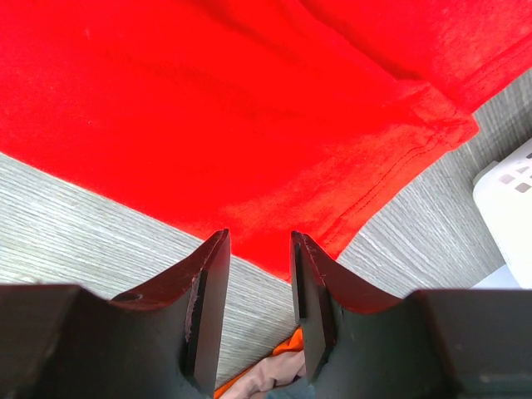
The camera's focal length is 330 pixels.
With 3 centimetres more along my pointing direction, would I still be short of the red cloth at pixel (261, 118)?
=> yes
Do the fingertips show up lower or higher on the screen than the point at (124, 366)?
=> higher
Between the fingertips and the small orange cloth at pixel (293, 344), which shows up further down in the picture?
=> the small orange cloth at pixel (293, 344)
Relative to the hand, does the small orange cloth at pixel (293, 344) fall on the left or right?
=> right
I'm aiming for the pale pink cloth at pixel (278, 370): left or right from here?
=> right
